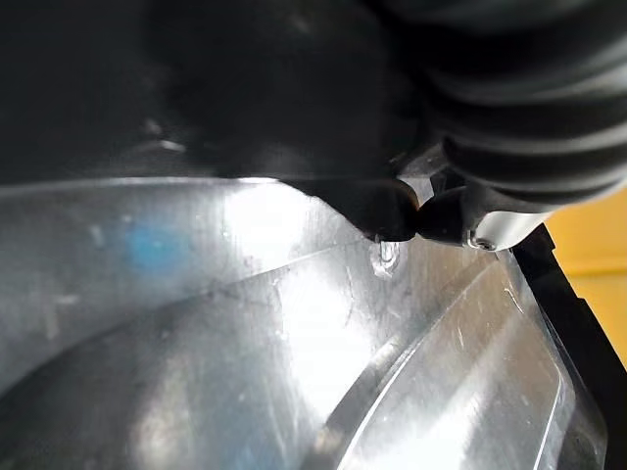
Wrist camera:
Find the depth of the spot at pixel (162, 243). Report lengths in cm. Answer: 7.2 cm
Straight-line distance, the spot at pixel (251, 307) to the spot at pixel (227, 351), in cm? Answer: 1.3 cm
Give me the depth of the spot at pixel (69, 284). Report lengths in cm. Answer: 6.1 cm
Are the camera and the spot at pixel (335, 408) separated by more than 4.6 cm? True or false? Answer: true
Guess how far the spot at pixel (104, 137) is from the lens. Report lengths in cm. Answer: 6.0 cm
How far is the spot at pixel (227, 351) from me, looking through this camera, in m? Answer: 0.080 m
